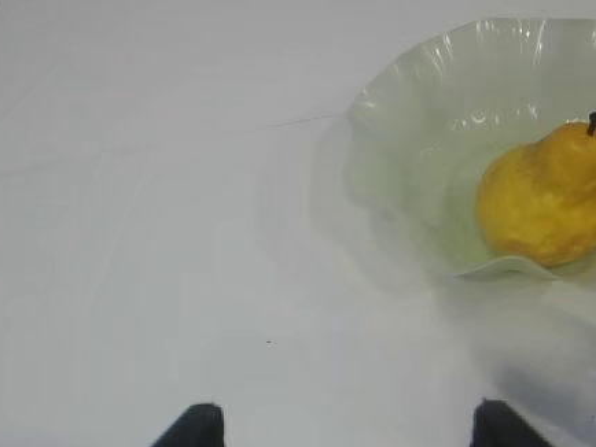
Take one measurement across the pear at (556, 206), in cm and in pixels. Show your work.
True size ≈ 6.9 cm
Opposite edges: (525, 146), (582, 258)
Apparent size = √((582 − 525)² + (258 − 146)²) = 126 px
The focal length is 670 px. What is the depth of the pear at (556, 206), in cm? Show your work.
Distance = focal length × true size ÷ apparent size = 670 × 6.9 ÷ 126 = 36.7 cm
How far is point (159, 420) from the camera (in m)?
0.370
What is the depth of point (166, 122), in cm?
52.4
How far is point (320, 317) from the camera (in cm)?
39.5
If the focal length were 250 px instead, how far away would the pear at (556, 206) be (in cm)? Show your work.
Distance = focal length × true size ÷ apparent size = 250 × 6.9 ÷ 126 = 13.7 cm
